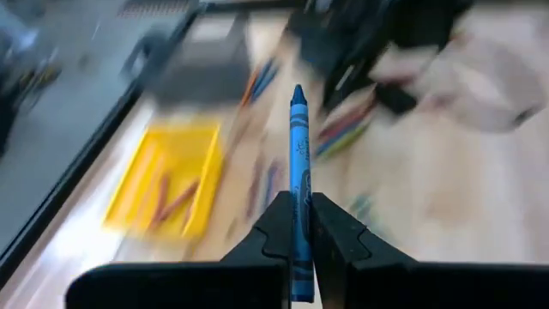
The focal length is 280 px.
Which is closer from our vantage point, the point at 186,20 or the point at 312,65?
the point at 312,65

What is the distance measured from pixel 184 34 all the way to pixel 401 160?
21.37 inches

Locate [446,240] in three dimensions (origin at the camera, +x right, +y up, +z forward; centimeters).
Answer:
(17.7, -8.7, 28.7)

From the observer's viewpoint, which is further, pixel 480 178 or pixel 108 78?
pixel 108 78

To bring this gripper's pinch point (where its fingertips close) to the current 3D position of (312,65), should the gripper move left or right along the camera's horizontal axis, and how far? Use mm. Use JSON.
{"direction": "right", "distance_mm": 27}

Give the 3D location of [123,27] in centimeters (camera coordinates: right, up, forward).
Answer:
(-146.2, 123.4, 263.0)

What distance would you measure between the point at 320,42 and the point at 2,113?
9.256 ft

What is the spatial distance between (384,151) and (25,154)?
233.4 centimetres

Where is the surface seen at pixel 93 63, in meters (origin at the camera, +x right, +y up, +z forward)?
(-1.570, 0.795, 2.349)

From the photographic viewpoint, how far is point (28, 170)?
173.2 cm

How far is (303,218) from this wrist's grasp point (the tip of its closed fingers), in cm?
1.9

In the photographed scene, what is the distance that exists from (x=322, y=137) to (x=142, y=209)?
26.1cm

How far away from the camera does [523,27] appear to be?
0.447 m

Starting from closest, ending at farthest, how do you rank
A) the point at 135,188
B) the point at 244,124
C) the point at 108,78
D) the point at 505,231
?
the point at 505,231, the point at 135,188, the point at 244,124, the point at 108,78

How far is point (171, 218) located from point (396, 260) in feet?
1.139

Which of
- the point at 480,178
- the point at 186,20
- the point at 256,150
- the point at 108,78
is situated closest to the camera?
the point at 480,178

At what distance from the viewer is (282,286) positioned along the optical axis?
0.035 meters

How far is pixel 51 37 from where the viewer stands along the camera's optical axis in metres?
2.778

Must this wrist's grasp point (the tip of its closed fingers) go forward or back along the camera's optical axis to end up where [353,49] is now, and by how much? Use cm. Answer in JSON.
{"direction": "forward", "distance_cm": 16.5}

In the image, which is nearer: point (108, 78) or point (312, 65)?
point (312, 65)

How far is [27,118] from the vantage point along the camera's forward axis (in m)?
2.067

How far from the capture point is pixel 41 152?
180.7cm

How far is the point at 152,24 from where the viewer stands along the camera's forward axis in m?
2.549

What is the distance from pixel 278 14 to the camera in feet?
1.983

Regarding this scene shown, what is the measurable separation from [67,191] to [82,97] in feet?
6.842

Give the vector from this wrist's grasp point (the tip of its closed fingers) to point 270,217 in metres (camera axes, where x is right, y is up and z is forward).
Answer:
(-0.012, 0.001, -0.028)

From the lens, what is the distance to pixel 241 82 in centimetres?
47.9
